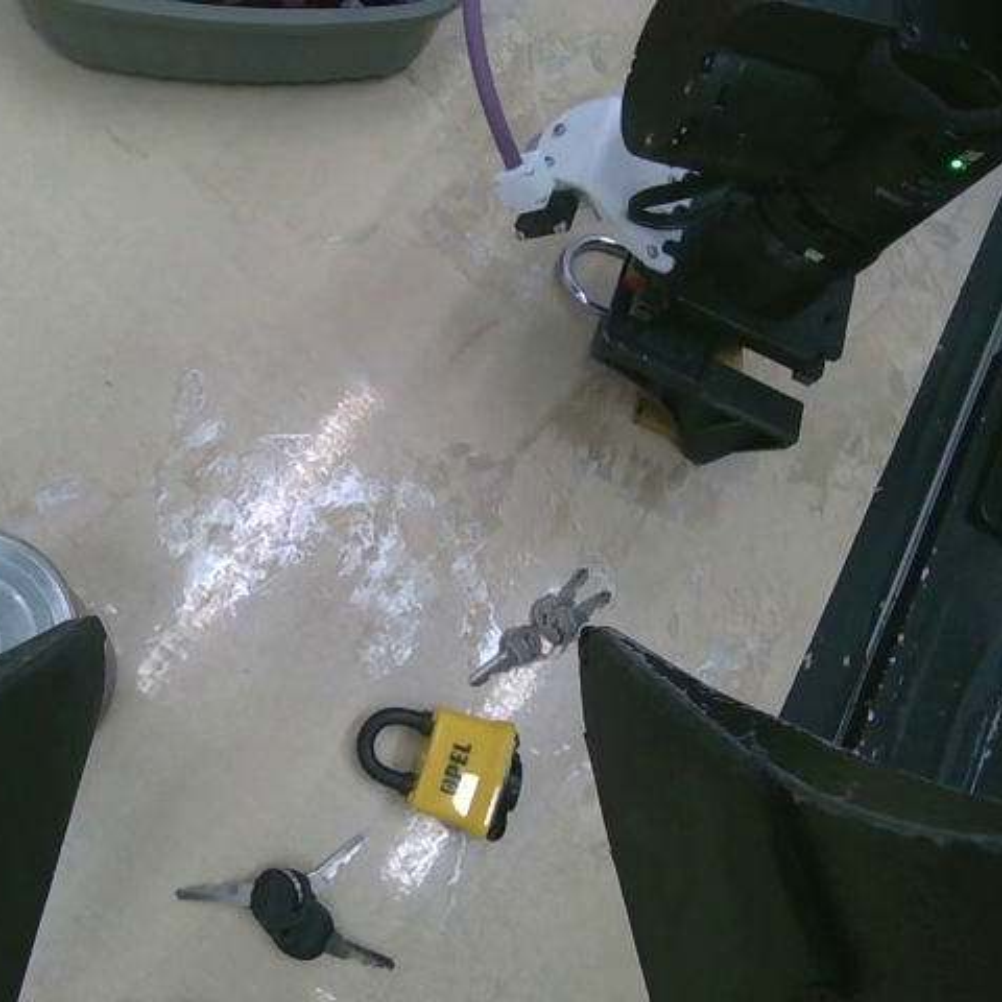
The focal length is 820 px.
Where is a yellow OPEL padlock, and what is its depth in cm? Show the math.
Position in the image: (464, 783)
Edge pixels: (357, 741), (521, 788)
Size in the image = √((521 - 357)² + (788 - 741)²) = 171 px
Real size ≈ 7.2 cm
Depth = focal length × real size / size in the image = 820 × 7.2 / 171 = 34.5 cm
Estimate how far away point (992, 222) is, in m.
0.533
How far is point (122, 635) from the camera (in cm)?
35.0
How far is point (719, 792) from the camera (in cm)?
8.9
